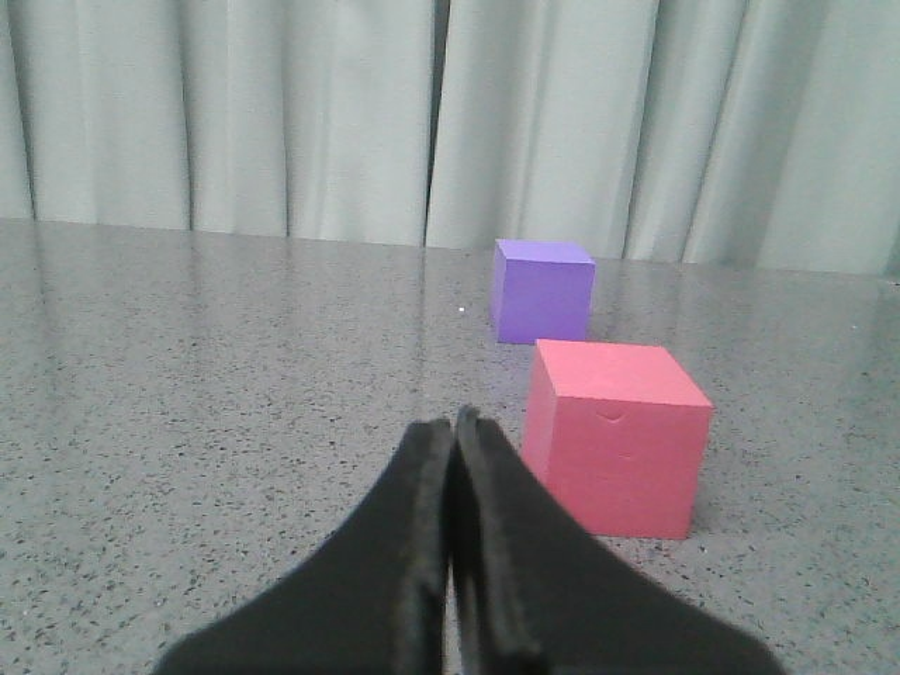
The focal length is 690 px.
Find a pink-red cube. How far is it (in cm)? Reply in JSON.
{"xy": [616, 418], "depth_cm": 26.0}
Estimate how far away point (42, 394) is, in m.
0.36
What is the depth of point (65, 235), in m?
0.67
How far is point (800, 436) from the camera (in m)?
0.37
